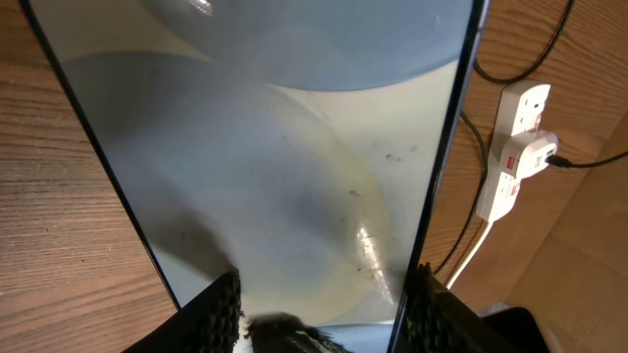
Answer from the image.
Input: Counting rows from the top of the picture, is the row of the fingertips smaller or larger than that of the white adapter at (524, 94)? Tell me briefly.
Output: The row number is larger for the fingertips.
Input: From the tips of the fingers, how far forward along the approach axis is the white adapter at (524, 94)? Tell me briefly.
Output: 29.9 cm in the pointing direction.
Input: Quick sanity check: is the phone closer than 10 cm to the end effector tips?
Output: yes
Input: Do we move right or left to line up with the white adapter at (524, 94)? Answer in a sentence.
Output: I'm going with right.
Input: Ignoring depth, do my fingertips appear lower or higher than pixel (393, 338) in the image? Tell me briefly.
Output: In the image, the fingertips appear higher than pixel (393, 338).
